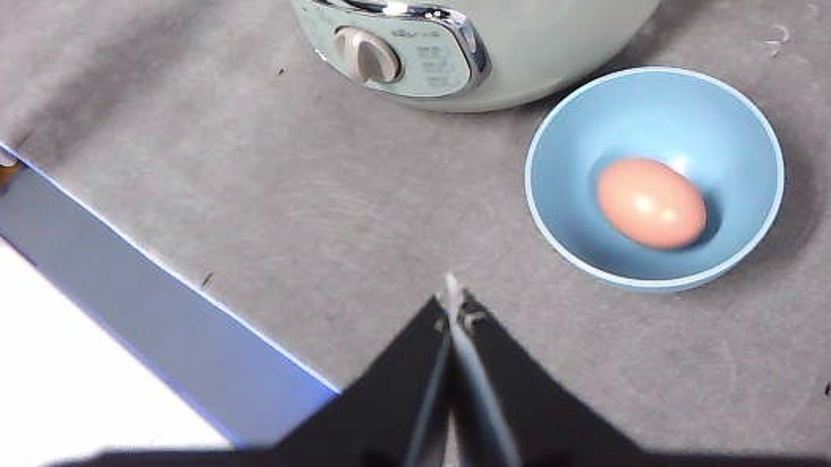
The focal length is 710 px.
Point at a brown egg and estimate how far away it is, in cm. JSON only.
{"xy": [654, 203], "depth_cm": 35.7}
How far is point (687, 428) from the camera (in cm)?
33.8
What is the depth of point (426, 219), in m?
0.427
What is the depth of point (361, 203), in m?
0.442
